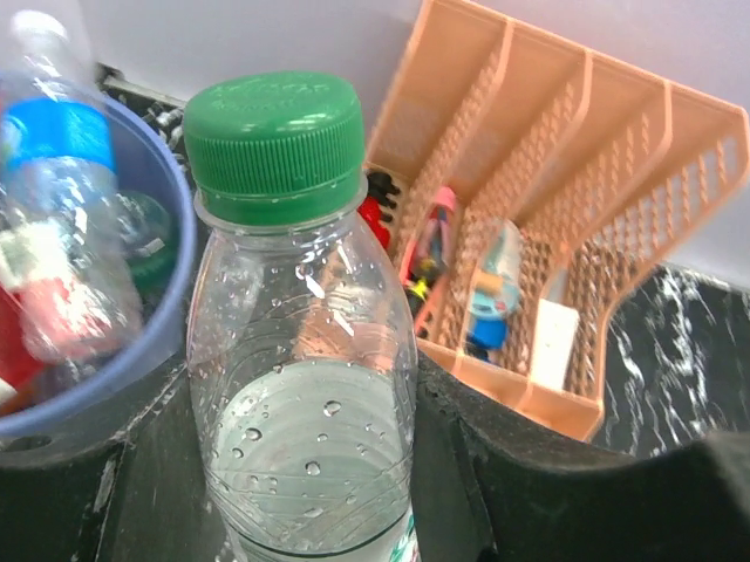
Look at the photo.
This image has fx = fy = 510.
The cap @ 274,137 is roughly 3 cm across.
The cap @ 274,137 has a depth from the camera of 9 cm.
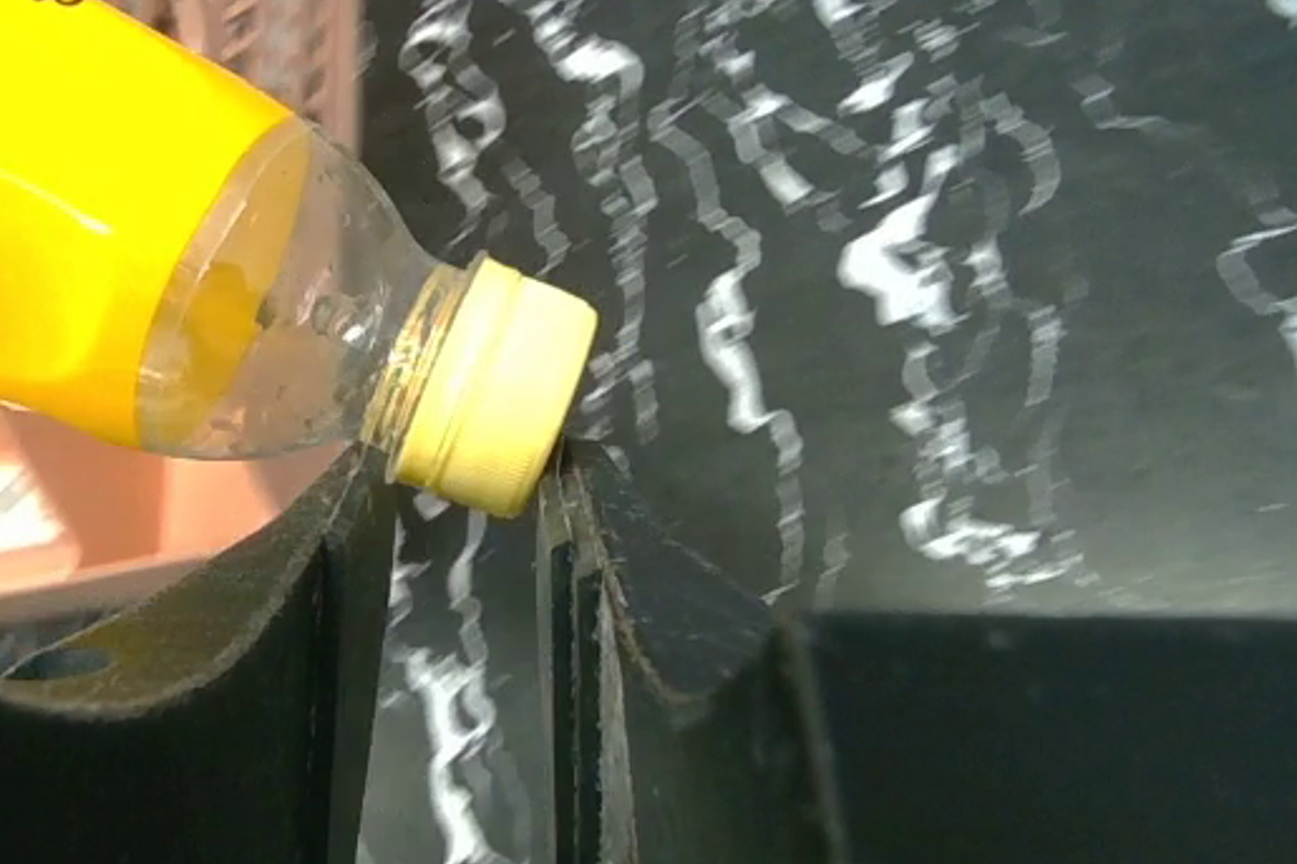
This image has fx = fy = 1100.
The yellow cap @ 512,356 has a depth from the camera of 13 cm.
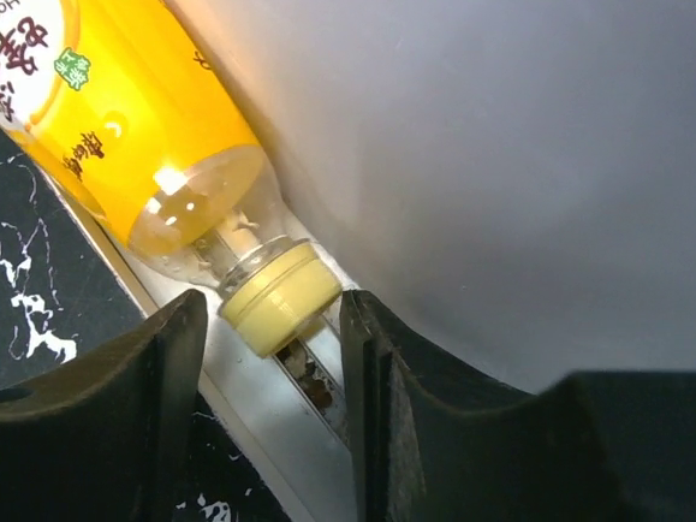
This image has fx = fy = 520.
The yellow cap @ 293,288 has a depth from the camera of 12 cm.
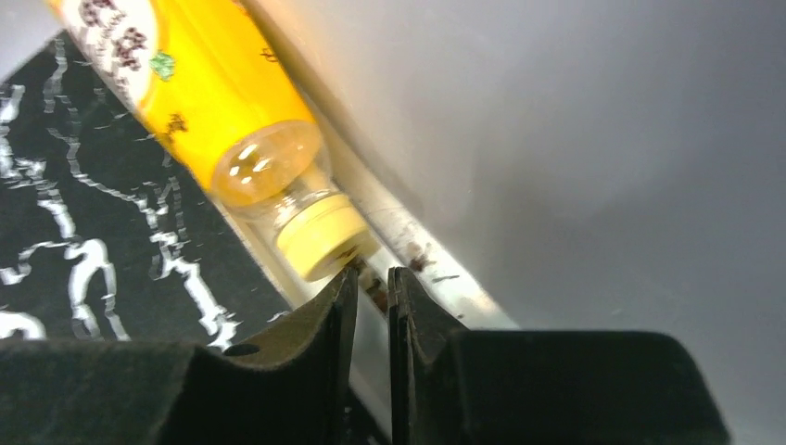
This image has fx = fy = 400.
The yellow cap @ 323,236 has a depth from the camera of 13 cm.
